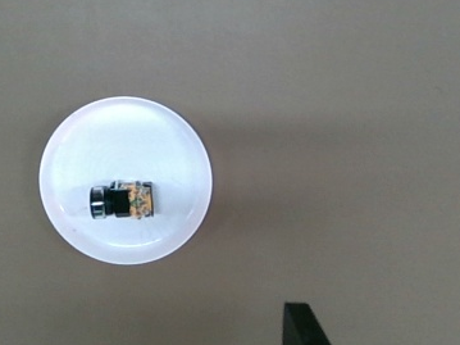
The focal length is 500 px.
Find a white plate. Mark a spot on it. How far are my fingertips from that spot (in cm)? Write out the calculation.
Where the fingertips would meet: at (142, 314), depth ≈ 16.4 cm
White plate: at (133, 139), depth ≈ 54.0 cm
Ahead = object depth - fingertip depth = 54.0 - 16.4 = 37.6 cm
Right of the fingertips ≈ -3.4 cm
Down from the fingertips ≈ -5.4 cm
Straight-line distance = √(ahead² + right² + down²) = √(37.6² + (-3.4)² + (-5.4)²) = 38.1 cm
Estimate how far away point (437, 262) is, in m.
0.557
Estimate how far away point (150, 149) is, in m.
0.541
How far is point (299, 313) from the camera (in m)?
0.137
